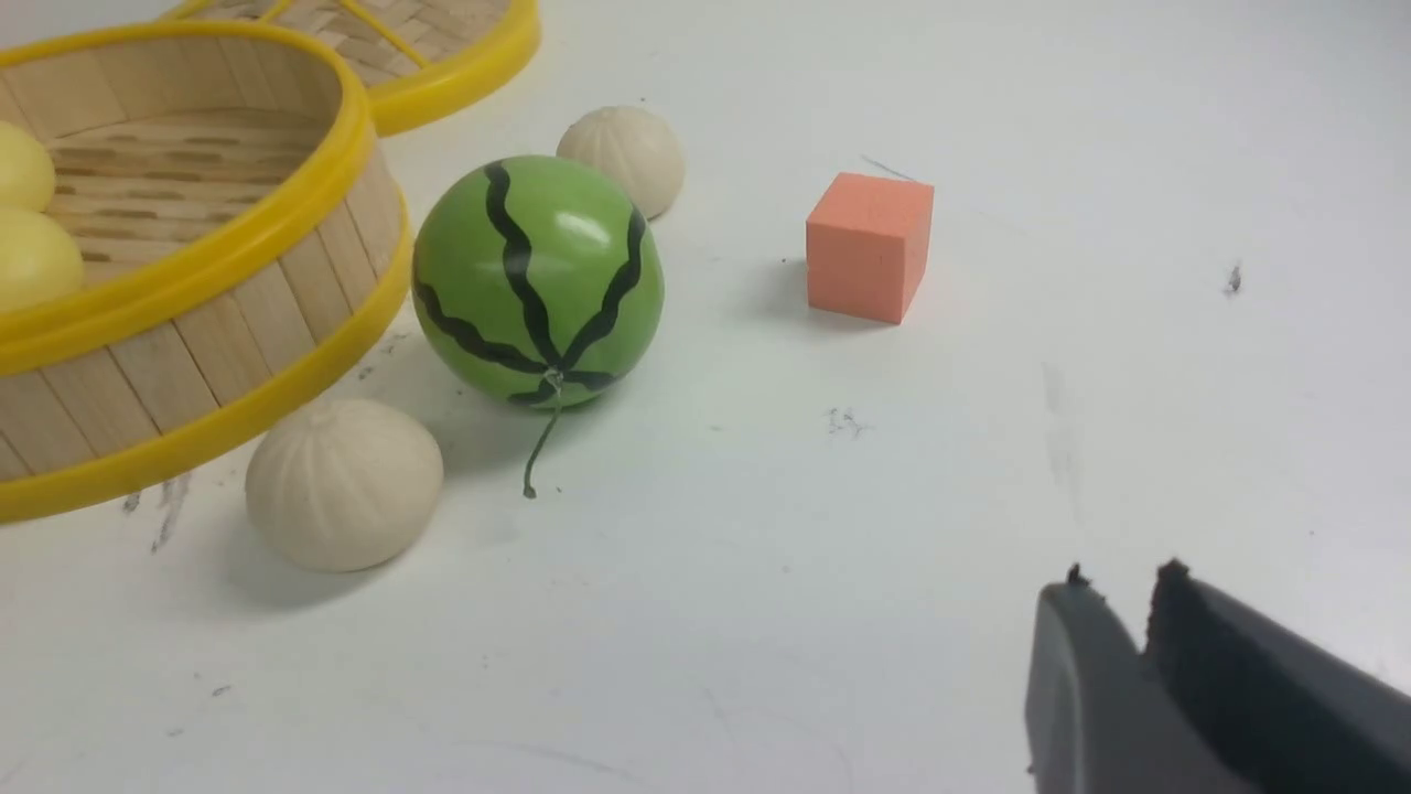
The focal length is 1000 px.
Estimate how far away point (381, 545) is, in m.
0.269
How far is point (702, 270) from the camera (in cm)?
37.0
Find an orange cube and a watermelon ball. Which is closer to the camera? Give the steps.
Orange cube: pixel (869, 222), depth ≈ 32.4 cm
Watermelon ball: pixel (536, 268), depth ≈ 27.1 cm
Comparison: 27.1 < 32.4
Closer: watermelon ball
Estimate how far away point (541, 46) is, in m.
0.535
